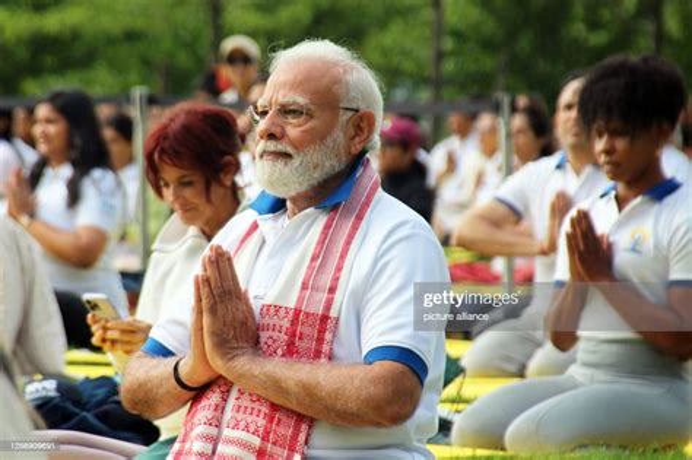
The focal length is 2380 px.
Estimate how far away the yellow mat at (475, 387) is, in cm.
1020.5
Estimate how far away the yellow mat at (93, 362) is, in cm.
1141.0
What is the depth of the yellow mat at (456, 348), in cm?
1130.2
